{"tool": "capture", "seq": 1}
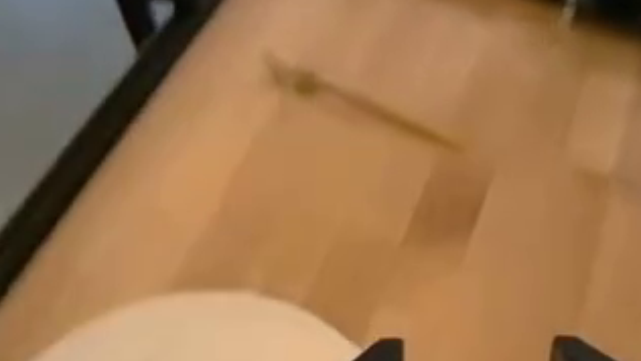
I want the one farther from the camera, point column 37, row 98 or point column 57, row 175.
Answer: Point column 37, row 98
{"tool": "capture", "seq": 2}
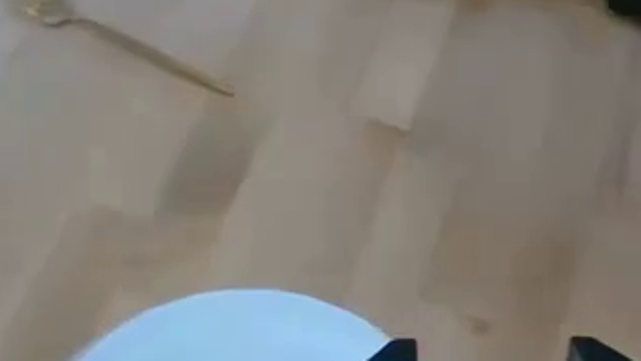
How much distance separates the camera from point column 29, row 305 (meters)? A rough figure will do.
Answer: 0.43 m
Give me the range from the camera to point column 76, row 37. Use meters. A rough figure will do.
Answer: 0.52 m
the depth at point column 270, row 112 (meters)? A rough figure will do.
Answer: 0.49 m
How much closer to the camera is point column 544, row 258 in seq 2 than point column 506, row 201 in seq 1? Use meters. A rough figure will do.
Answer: 0.07 m
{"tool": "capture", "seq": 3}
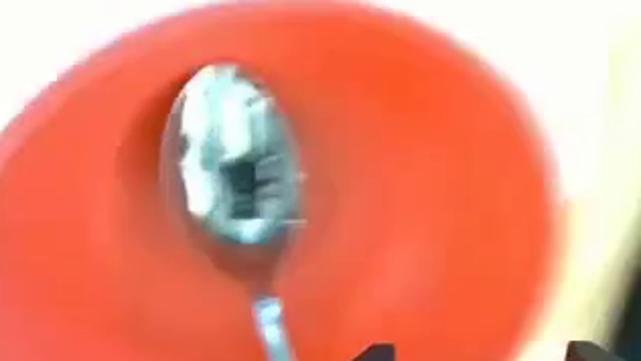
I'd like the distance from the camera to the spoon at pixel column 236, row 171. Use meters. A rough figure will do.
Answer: 0.18 m
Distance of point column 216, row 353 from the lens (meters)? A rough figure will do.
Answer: 0.19 m
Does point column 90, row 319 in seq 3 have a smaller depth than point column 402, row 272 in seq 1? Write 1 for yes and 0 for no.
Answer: 1
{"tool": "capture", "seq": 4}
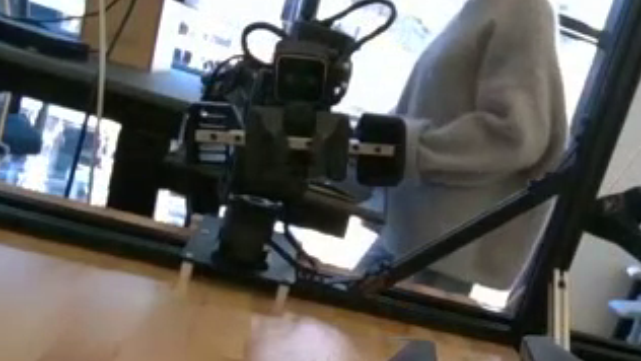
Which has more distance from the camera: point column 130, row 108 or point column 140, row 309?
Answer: Point column 130, row 108
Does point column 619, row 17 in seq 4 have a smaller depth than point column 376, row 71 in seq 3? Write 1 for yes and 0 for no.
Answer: 0
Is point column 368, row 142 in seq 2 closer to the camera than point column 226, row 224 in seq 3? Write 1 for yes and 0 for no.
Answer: 0
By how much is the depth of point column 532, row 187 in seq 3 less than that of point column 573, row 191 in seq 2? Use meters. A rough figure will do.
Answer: 0.28 m
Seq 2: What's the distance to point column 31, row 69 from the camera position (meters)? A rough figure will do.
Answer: 0.51 m
